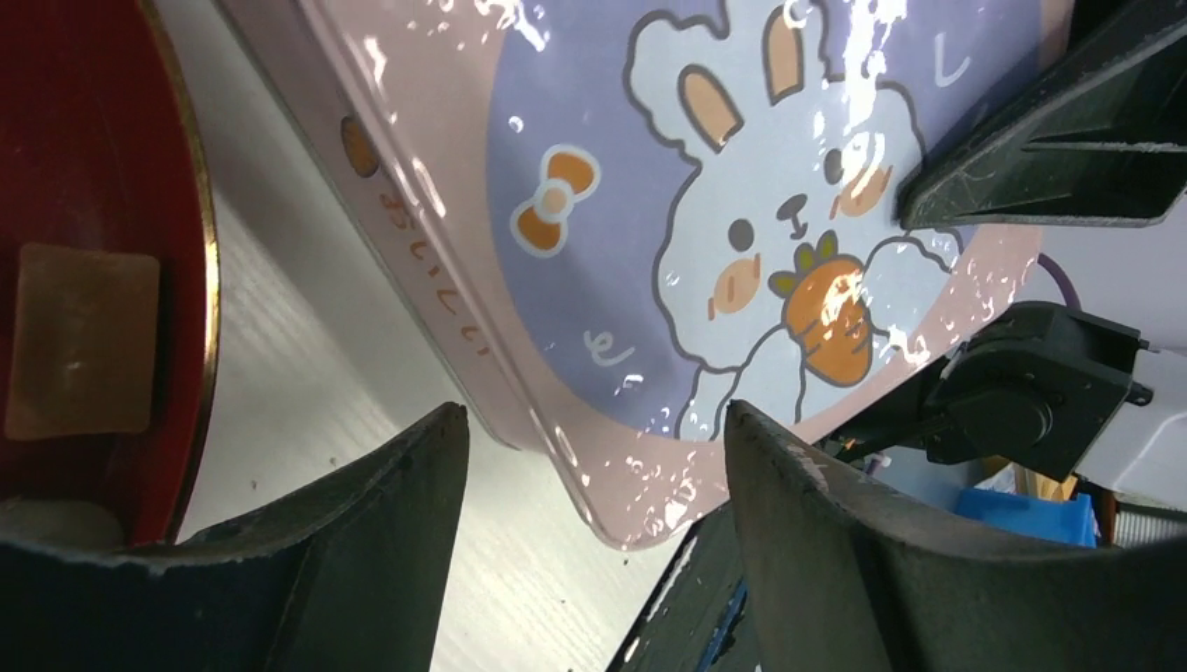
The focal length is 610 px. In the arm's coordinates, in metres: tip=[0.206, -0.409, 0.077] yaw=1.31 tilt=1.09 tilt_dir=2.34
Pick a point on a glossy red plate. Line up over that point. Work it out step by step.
Glossy red plate: pixel (105, 182)
Spot straight below the gripper: (577, 411)
Gap right in the picture ≈ -0.087 m
Gap up in the picture ≈ 0.052 m
Picture right, in the arm's axes = (cos(yaw), sin(yaw)) = (cos(1.31), sin(1.31)) = (0.258, 0.966)
Picture up, in the arm's axes = (-sin(yaw), cos(yaw)) = (-0.966, 0.258)
Move = gap right × picture right + gap up × picture up = -0.087 × (0.258, 0.966) + 0.052 × (-0.966, 0.258) = (-0.073, -0.071) m
Target = tip + move = (0.206, -0.409) + (-0.073, -0.071) = (0.133, -0.480) m
Distance to move = √((-0.073)² + (-0.071)²) = 0.102 m
Lined up before moving (within 0.02 m)? 0.102 ≥ 0.02, so no
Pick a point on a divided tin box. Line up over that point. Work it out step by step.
Divided tin box: pixel (616, 168)
Spot straight below the gripper: (577, 411)
Gap right in the picture ≈ -0.006 m (measured parallel to the ground, though from here the point appears right of the landing spot)
Gap up in the picture ≈ 0.056 m
Picture right, in the arm's axes = (cos(yaw), sin(yaw)) = (cos(1.31), sin(1.31)) = (0.258, 0.966)
Picture up, in the arm's axes = (-sin(yaw), cos(yaw)) = (-0.966, 0.258)
Move = gap right × picture right + gap up × picture up = -0.006 × (0.258, 0.966) + 0.056 × (-0.966, 0.258) = (-0.056, 0.009) m
Target = tip + move = (0.206, -0.409) + (-0.056, 0.009) = (0.150, -0.400) m
Distance to move = √((-0.056)² + 0.009²) = 0.057 m
Lined up before moving (within 0.02 m)? 0.057 ≥ 0.02, so no
